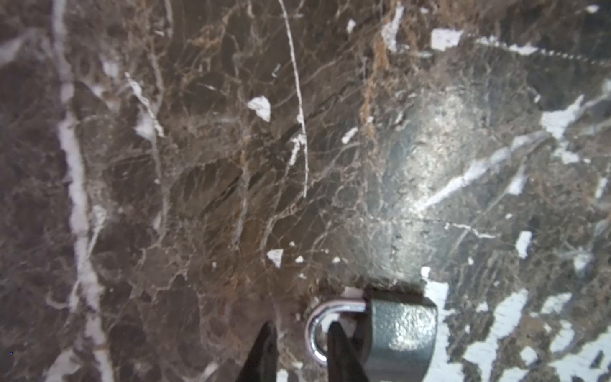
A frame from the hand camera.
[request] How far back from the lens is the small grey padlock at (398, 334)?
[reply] 11.1 cm
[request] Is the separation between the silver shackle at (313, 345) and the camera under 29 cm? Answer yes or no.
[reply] yes
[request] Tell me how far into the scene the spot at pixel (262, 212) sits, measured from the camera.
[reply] 10.5 cm
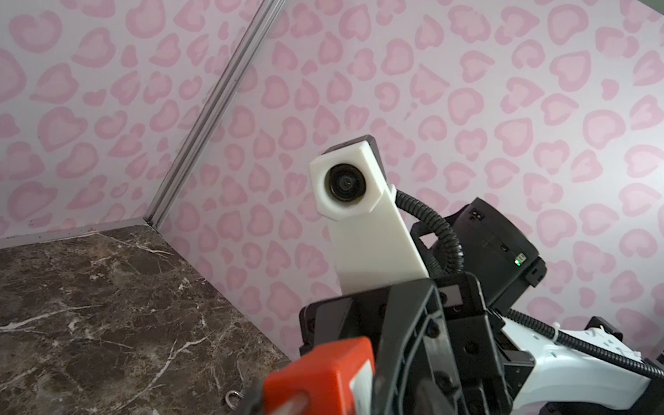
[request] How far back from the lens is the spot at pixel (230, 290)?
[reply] 88.7 cm
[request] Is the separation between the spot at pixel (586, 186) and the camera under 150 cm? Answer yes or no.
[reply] yes
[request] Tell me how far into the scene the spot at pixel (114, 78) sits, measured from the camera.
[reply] 59.3 cm
